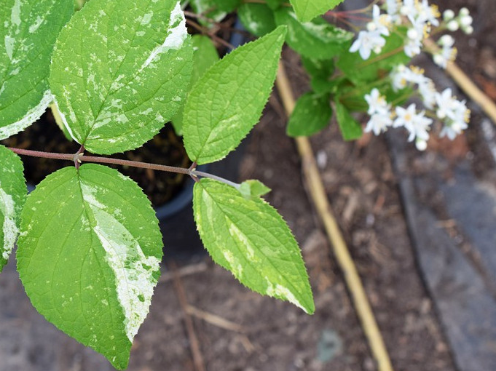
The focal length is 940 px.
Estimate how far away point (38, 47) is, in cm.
35.8
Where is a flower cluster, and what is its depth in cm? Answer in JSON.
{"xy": [412, 78], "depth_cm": 45.2}
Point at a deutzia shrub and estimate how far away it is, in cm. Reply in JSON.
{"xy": [100, 91], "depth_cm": 35.1}
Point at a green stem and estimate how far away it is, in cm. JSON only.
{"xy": [88, 158], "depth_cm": 36.3}
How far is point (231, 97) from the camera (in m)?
0.36
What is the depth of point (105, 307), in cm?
34.8
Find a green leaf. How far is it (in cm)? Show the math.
Pixel: (91, 257)
Endpoints: (73, 168), (111, 364)
Size in pixels = sqrt((111 - 73)^2 + (364 - 168)^2) = 200 px
True size: about 7.5 cm
Distance from the camera = focal length * true size / size in pixels = 940 * 7.5 / 200 = 35.2 cm
